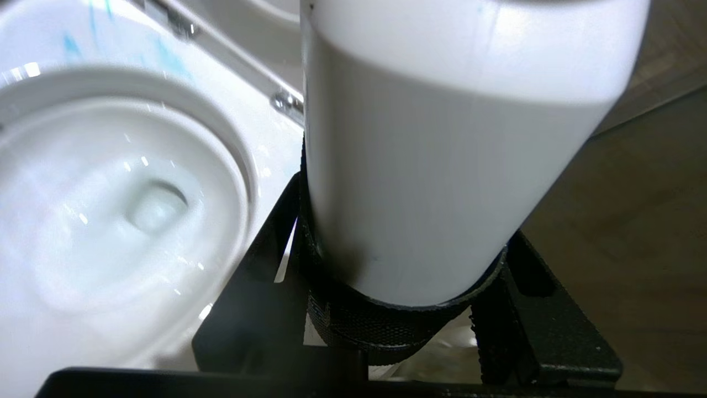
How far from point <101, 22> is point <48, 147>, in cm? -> 16 centimeters
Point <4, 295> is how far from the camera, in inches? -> 15 inches
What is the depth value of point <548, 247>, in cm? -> 90 centimeters
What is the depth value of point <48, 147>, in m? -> 0.41 meters
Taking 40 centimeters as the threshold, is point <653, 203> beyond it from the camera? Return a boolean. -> True
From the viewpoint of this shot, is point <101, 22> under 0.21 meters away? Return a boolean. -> False
